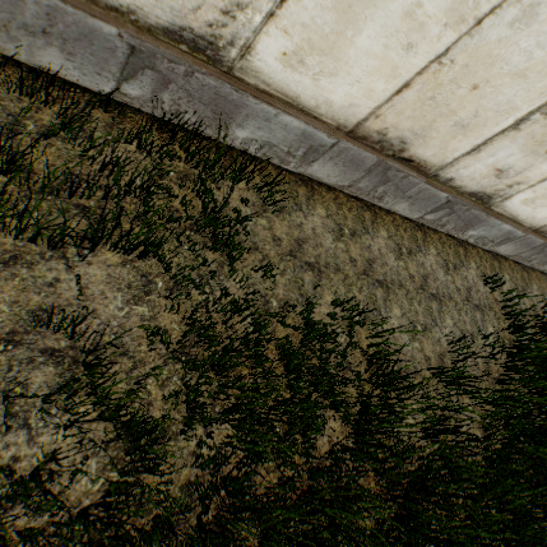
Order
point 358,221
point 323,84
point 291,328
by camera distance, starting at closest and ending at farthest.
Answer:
point 323,84 < point 291,328 < point 358,221

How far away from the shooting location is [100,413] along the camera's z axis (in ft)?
8.49

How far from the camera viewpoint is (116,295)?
293 centimetres

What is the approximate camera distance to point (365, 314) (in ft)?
13.9

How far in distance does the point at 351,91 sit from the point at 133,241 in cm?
205

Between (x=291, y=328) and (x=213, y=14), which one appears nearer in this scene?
(x=213, y=14)

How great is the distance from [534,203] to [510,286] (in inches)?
78.5

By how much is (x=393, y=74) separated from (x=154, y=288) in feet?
8.05

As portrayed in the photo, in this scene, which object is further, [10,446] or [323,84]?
[323,84]

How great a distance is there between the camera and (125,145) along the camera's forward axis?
3348 mm

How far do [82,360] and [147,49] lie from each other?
2.10 m

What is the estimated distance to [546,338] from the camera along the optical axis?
6188 millimetres

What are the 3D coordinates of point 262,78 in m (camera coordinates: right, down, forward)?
(-0.08, -1.52, 3.08)

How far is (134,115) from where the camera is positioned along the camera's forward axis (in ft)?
11.5

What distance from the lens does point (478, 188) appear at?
4.51m

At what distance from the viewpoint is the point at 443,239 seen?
5694 millimetres

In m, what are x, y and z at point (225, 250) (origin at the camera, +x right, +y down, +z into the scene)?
(-0.39, -0.20, 3.46)

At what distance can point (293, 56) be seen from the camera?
2889mm

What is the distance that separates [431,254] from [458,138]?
78.8 inches

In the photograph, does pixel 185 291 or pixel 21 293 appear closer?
pixel 21 293

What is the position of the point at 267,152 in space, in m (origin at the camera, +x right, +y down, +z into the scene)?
(-0.05, -1.16, 3.84)

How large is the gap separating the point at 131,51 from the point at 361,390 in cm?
328

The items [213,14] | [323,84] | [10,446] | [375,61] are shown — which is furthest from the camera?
[323,84]
